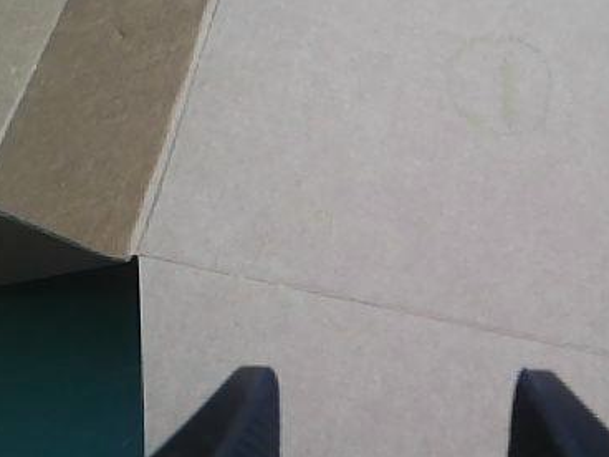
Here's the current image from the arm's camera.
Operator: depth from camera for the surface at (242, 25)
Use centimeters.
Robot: approximately 36.8 cm
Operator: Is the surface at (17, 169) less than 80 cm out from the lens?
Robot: yes
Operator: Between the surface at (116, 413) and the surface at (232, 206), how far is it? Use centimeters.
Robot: approximately 8.5 cm
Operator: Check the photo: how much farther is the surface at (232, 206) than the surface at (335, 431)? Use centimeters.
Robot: approximately 4.8 cm
